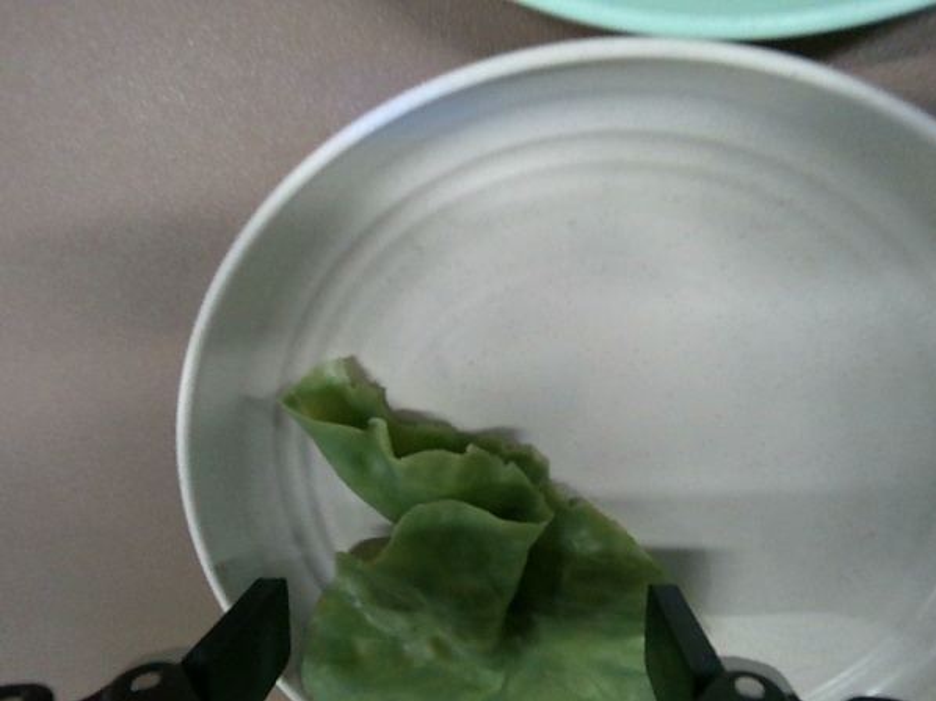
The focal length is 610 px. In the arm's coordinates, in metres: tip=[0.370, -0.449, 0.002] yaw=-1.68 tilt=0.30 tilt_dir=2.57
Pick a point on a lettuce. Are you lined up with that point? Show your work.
Lettuce: at (471, 612)
Spot straight below the gripper: (468, 612)
Offset right in the image ≈ 0.004 m
Offset up in the image ≈ 0.012 m
Image right, in the arm's axes = (cos(yaw), sin(yaw)) = (cos(-1.68), sin(-1.68)) = (-0.109, -0.994)
Image up, in the arm's axes = (-sin(yaw), cos(yaw)) = (0.994, -0.109)
Move = offset right × image right + offset up × image up = 0.004 × (-0.109, -0.994) + 0.012 × (0.994, -0.109) = (0.011, -0.005) m
New position = tip + move = (0.370, -0.449) + (0.011, -0.005) = (0.381, -0.454) m
Length of the move = √(0.011² + (-0.005)²) = 0.012 m
Lined up (within 0.02 m)? 0.012 < 0.02, so yes
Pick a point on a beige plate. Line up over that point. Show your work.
Beige plate: at (706, 314)
Spot straight below the gripper: (468, 612)
Offset right in the image ≈ 0.055 m
Offset up in the image ≈ 0.084 m
Image right, in the arm's axes = (cos(yaw), sin(yaw)) = (cos(-1.68), sin(-1.68)) = (-0.109, -0.994)
Image up, in the arm's axes = (-sin(yaw), cos(yaw)) = (0.994, -0.109)
Move = offset right × image right + offset up × image up = 0.055 × (-0.109, -0.994) + 0.084 × (0.994, -0.109) = (0.078, -0.064) m
New position = tip + move = (0.370, -0.449) + (0.078, -0.064) = (0.448, -0.513) m
Length of the move = √(0.078² + (-0.064)²) = 0.101 m
Lined up to begin with (within 0.02 m)? 0.101 ≥ 0.02, so no
